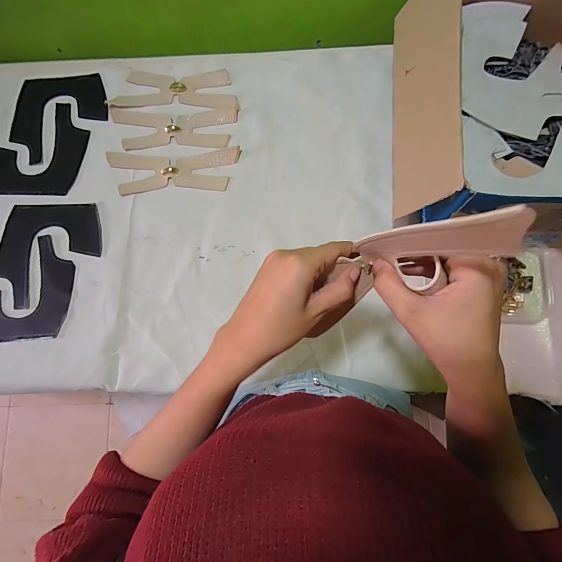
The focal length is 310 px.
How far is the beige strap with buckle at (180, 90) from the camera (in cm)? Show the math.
Endpoints: (107, 102), (238, 104)
Real span ≈ 24.6 cm
Span in the image = √((238 - 107)² + (104 - 102)²) = 131 px
Distance = focal length · real span / span in the image = 310 · 24.6 / 131 = 58.2 cm
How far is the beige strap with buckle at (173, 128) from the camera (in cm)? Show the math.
Endpoints: (112, 119), (236, 121)
Real span ≈ 22.6 cm
Span in the image = √((236 - 112)² + (121 - 119)²) = 124 px
Distance = focal length · real span / span in the image = 310 · 22.6 / 124 = 56.5 cm
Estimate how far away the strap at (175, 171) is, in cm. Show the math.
Endpoints: (107, 162), (240, 155)
Real span ≈ 23.5 cm
Span in the image = √((240 - 107)² + (162 - 155)²) = 133 px
Distance = focal length · real span / span in the image = 310 · 23.5 / 133 = 54.8 cm
